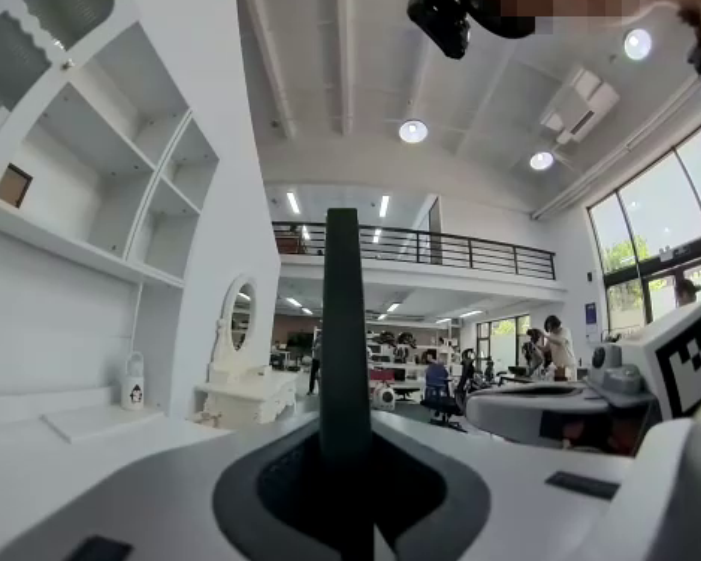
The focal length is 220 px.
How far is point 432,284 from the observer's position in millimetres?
4275

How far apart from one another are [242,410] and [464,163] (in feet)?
21.00

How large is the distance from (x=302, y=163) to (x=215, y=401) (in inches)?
207.36

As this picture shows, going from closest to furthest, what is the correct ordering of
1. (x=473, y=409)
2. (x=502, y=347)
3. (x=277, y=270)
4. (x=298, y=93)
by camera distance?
(x=473, y=409) → (x=277, y=270) → (x=298, y=93) → (x=502, y=347)

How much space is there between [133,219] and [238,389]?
1121mm

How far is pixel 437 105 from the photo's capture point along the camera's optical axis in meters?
3.90

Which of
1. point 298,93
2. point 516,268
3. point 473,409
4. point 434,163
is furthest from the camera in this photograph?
point 434,163

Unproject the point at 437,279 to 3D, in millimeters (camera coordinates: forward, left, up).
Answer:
(4299, -1694, 45)

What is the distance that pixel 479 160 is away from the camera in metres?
5.01

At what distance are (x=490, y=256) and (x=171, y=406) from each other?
5.63 metres

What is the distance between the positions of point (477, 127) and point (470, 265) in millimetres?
3024

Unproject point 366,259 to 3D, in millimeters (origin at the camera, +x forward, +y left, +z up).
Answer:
(4395, -321, 410)

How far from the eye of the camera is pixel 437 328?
5.35m

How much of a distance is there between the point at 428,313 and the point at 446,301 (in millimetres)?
857

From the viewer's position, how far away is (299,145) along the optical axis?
5106mm

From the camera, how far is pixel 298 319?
734.9 centimetres

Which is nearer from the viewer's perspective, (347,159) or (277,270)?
(277,270)

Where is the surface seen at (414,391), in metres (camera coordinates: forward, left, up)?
(4.282, -1.359, -2.274)

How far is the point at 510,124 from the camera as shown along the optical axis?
12.586 ft

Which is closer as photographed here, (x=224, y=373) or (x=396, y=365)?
(x=224, y=373)

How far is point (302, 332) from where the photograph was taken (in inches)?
287.15

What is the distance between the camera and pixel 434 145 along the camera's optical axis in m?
4.94

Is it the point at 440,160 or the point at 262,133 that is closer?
the point at 262,133
